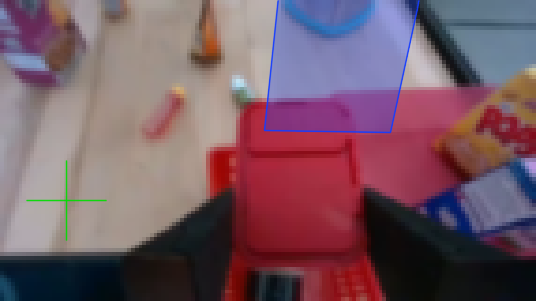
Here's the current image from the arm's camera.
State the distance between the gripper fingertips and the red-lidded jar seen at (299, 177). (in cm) 1.5
